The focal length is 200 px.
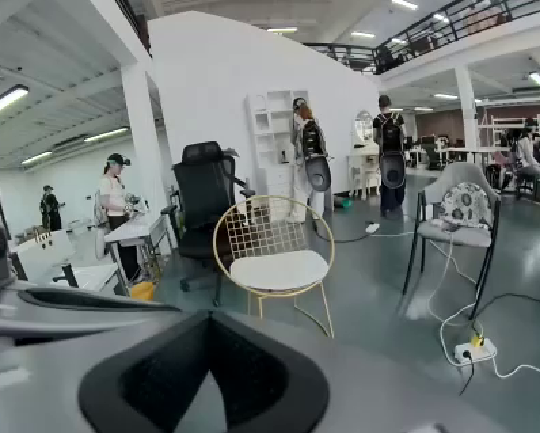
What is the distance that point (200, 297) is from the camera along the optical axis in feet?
4.604

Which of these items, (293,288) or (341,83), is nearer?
(293,288)

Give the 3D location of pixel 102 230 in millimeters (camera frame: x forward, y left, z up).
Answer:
(1877, 1956, -168)

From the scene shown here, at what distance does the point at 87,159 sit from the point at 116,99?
7.541 feet

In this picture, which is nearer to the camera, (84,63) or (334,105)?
(84,63)

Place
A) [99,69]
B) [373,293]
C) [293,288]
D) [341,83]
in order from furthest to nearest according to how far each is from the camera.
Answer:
[341,83]
[99,69]
[373,293]
[293,288]

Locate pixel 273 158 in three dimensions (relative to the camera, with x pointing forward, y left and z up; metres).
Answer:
(3.219, -0.073, 0.919)

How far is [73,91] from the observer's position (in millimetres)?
1897

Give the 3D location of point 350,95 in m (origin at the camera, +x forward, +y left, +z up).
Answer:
(3.363, -1.507, 2.079)

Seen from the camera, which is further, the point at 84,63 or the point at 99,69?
the point at 99,69

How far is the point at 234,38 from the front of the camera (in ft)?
8.944

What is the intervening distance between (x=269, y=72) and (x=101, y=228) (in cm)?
340.2

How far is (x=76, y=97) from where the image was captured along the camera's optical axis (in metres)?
1.936

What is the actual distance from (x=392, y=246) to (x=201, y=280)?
1793 millimetres

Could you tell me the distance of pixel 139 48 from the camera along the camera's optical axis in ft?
6.088

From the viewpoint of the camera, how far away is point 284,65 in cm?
298.9

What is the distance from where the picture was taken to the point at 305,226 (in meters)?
2.730

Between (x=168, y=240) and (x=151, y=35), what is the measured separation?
3.501 metres

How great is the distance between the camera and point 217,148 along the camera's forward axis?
5.276ft

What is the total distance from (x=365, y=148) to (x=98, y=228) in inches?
166.27

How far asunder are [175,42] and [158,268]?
3554mm

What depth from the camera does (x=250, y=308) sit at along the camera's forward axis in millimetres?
1289

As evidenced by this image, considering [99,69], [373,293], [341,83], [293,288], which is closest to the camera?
[293,288]
